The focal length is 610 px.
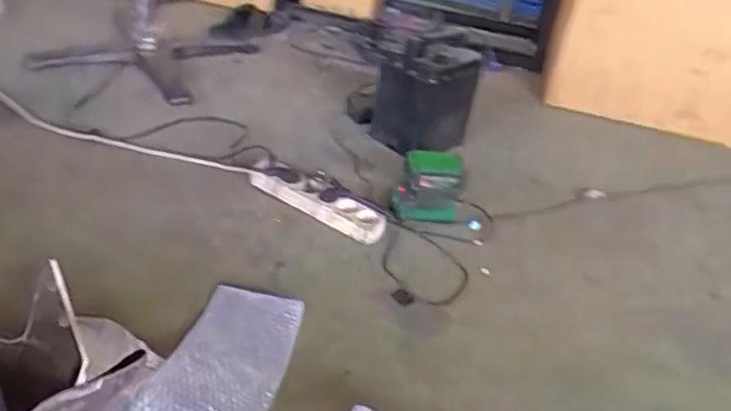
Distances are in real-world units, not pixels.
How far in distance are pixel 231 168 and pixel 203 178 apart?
6.6 cm

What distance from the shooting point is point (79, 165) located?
45.55 inches

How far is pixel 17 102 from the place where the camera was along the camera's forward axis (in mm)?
1302

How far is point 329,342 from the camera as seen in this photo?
2.923 ft

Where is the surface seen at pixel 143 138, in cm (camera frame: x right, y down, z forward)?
(-48.5, -14.6, 133.5)

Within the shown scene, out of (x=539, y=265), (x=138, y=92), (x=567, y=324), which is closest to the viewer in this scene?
(x=567, y=324)

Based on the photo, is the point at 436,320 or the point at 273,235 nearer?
the point at 436,320

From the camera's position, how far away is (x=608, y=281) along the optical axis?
1.11 metres

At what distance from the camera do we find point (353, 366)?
862 millimetres

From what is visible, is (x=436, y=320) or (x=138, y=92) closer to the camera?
(x=436, y=320)

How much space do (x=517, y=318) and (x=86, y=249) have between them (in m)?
0.71

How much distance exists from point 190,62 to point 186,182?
60.1 centimetres

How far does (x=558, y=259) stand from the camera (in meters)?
1.15

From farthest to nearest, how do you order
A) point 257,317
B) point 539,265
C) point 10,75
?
point 10,75
point 539,265
point 257,317

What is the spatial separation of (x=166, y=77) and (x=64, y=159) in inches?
14.52

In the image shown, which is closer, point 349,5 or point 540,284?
point 540,284

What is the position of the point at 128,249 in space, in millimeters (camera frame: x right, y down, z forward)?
(-387, 71, 999)

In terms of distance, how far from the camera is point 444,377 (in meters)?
0.87

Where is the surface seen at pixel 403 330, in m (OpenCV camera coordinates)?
(0.058, 0.191, 0.934)

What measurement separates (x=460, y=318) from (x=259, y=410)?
0.37 m

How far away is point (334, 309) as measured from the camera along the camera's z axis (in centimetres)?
94.2

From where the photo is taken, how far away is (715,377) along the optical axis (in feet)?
3.14

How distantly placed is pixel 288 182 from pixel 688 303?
752mm
